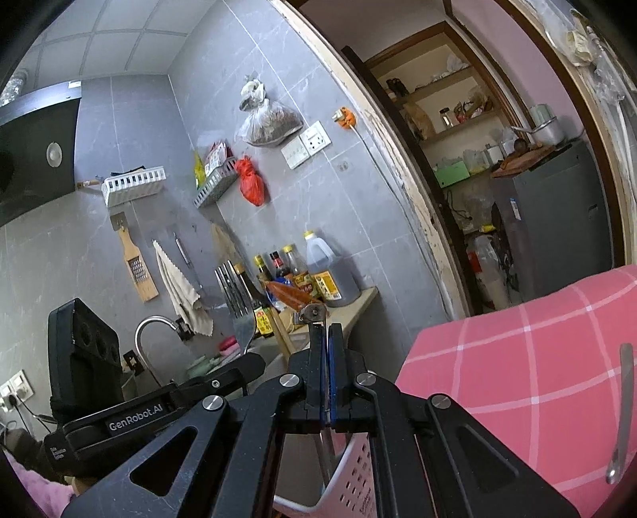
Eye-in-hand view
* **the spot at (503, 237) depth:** 1268 mm
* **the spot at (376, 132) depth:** 604 mm
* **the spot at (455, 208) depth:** 1703 mm
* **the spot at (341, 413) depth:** 65 mm
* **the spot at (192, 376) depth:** 686 mm
